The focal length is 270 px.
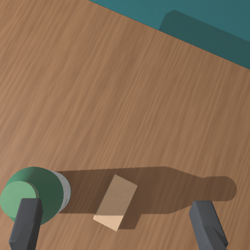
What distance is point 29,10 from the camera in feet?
1.507

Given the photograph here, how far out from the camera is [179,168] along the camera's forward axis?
43.1 cm

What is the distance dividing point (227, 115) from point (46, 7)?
359 mm

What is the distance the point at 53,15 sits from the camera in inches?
18.19

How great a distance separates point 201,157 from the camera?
17.30 inches

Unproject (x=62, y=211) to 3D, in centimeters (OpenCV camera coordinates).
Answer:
(-9.3, 12.8, 39.8)

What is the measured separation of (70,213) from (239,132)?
29.7 cm

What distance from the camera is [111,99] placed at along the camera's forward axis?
0.442 meters

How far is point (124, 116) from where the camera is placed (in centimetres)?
43.9

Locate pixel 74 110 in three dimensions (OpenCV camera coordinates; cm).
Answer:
(-8.1, -2.4, 43.2)

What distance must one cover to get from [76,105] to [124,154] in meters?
0.108

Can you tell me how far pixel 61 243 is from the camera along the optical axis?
38.8cm

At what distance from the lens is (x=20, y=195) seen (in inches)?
8.83

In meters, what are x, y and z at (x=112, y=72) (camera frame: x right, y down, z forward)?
(-0.021, -0.088, 0.453)

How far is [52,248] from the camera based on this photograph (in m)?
0.385

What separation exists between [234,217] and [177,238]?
9.3 cm
